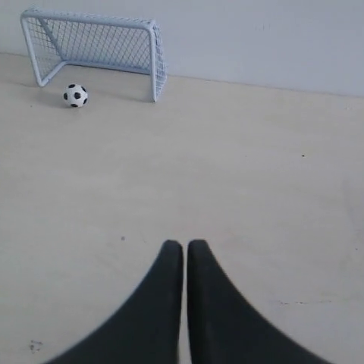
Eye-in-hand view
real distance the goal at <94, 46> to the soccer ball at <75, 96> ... 4.6 inches.
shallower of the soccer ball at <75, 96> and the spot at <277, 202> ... The spot at <277, 202>.
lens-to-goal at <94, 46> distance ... 25.0 inches.
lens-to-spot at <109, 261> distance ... 15.4 inches.
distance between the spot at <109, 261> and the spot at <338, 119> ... 15.9 inches.
